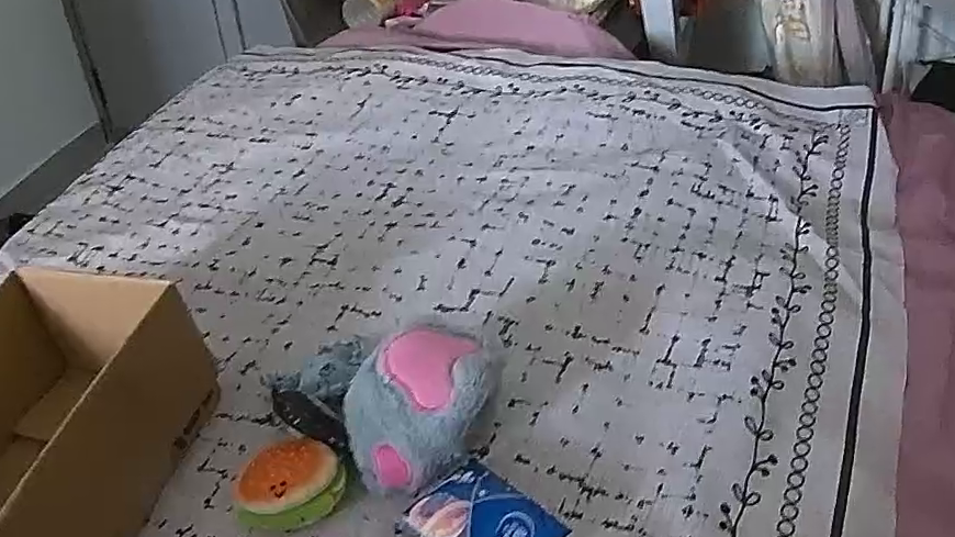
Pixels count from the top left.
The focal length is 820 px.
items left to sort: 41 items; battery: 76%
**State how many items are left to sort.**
There are 41 items left to sort.

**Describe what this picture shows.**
A bed covered with a white and black patterned cloth holds an open cardboard box, a burger-shaped toy with a smiling face, a fuzzy grey and pink plush and a blue packet.

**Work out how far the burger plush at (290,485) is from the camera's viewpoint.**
16.6 inches

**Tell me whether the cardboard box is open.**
Yes, it's open.

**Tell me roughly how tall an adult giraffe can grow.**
An adult giraffe can grow to about 5.5 metres tall.

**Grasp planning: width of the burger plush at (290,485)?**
2.5 inches

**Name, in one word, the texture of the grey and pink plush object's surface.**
Fuzzy

